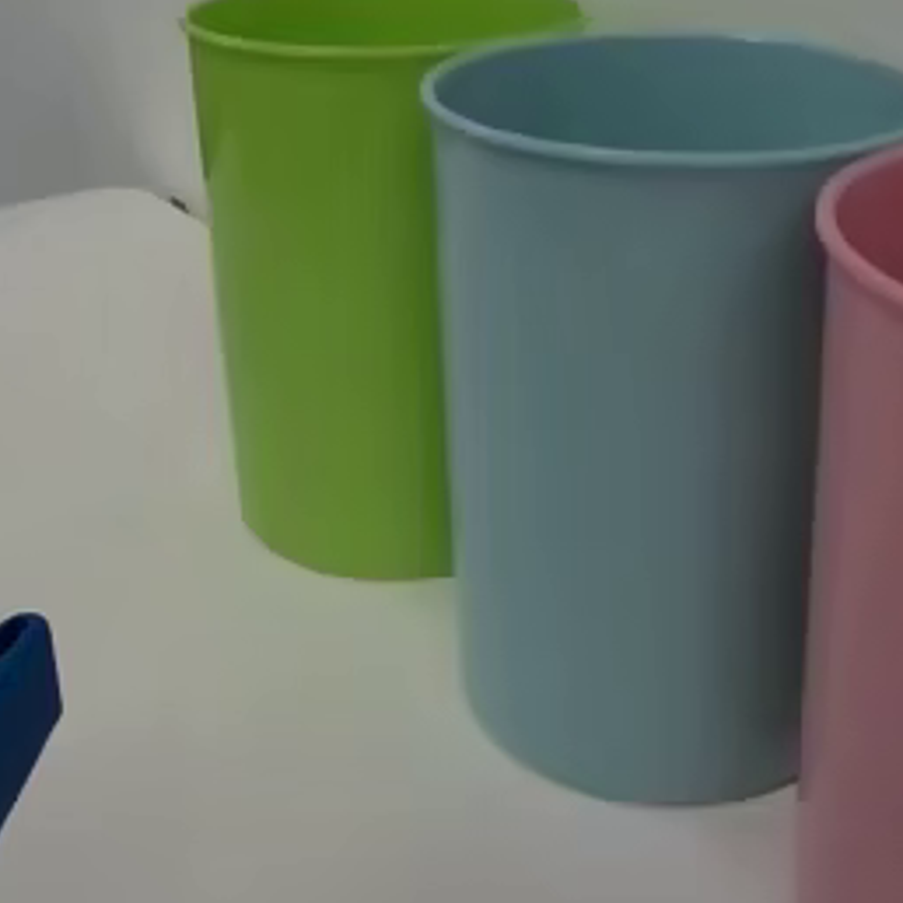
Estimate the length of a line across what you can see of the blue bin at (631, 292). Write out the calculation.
Physical size ≈ 26.2 cm
Edge pixels: (679, 36), (679, 803)
Apparent size = 803 - 36 = 767 px
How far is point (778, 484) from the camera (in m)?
0.398
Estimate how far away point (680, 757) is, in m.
0.437
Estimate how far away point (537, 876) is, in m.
0.429
